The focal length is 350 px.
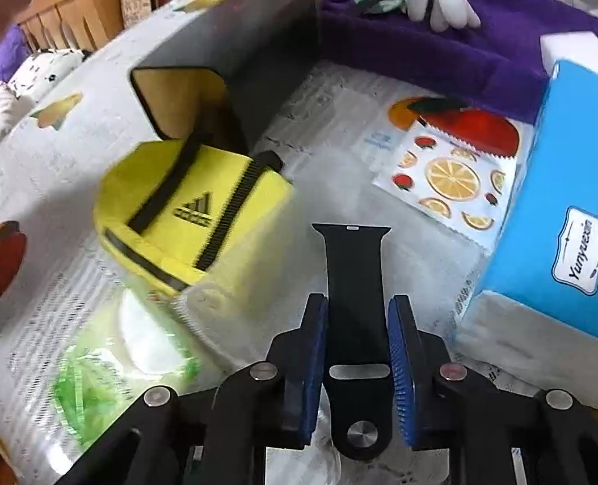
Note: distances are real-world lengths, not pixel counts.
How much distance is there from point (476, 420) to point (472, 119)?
0.188 meters

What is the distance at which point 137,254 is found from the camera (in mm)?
152

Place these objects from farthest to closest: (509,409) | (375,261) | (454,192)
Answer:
(454,192)
(375,261)
(509,409)

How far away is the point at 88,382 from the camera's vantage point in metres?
0.113

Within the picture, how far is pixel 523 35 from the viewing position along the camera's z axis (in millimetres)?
234

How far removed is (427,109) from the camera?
7.84 inches

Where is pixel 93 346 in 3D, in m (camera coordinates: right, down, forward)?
(-0.085, 0.043, 0.120)

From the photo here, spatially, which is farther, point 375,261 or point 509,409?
point 375,261

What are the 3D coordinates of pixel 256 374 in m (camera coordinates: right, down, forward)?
(-0.011, 0.032, 0.081)

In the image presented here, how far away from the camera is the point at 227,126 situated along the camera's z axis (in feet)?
0.607

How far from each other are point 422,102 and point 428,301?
0.136m

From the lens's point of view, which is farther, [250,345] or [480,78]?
[480,78]

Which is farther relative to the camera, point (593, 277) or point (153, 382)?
point (153, 382)

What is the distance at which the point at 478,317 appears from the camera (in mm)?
93

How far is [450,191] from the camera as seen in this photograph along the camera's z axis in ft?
0.536

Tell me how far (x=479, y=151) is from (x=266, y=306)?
14.2 centimetres

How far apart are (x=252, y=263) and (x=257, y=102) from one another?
0.343ft

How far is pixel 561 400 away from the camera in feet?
0.188

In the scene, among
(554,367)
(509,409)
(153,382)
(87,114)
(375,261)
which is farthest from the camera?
(87,114)

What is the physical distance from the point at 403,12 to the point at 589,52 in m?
0.175

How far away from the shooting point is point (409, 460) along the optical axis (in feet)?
0.342

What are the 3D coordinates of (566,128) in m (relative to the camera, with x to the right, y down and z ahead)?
(0.104, -0.044, 0.102)
